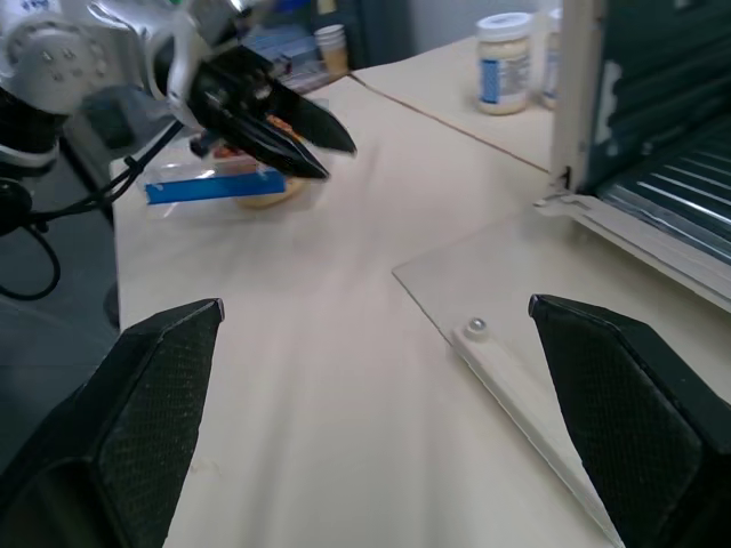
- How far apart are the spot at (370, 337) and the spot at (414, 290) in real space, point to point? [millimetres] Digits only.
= 48
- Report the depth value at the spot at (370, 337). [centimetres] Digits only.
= 29.4
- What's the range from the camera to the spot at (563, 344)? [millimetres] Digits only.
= 88
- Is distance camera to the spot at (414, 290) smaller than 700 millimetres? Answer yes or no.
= Yes.
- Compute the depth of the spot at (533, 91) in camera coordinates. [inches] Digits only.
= 19.9
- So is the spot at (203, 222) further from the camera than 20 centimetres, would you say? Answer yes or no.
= Yes.
